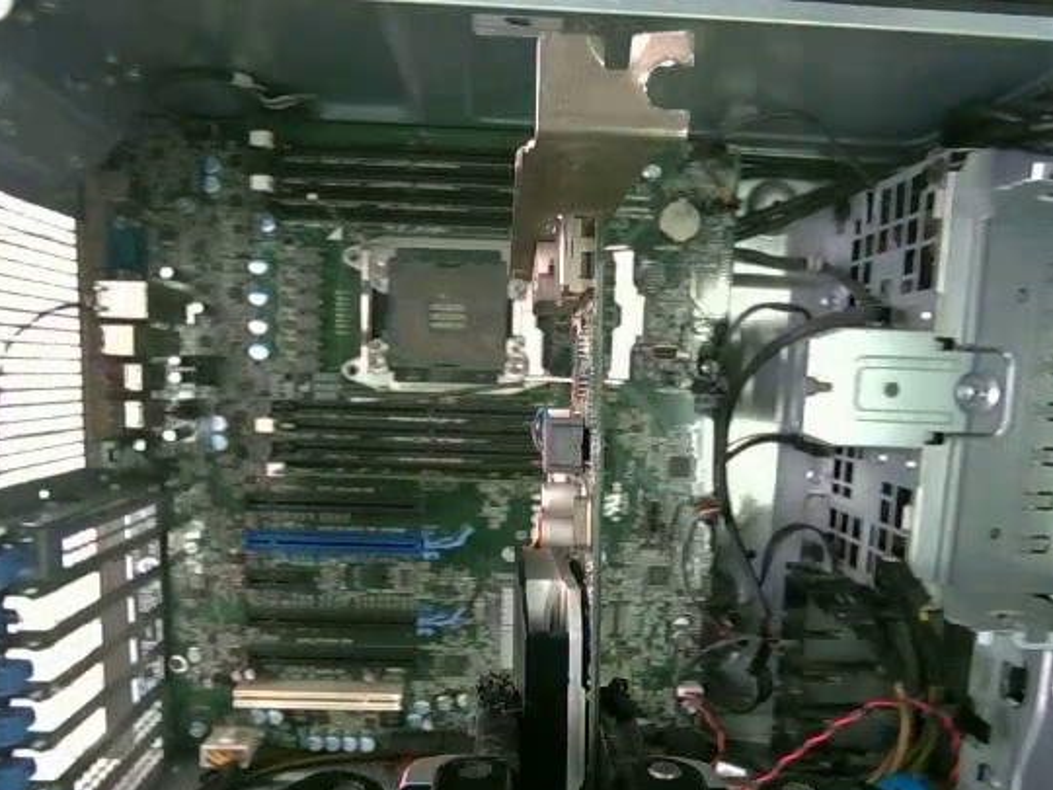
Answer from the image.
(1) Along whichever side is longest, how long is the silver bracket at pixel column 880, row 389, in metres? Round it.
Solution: 0.09
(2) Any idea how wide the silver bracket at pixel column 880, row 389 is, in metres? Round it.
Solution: 0.05
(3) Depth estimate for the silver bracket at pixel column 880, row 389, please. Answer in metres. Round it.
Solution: 0.31
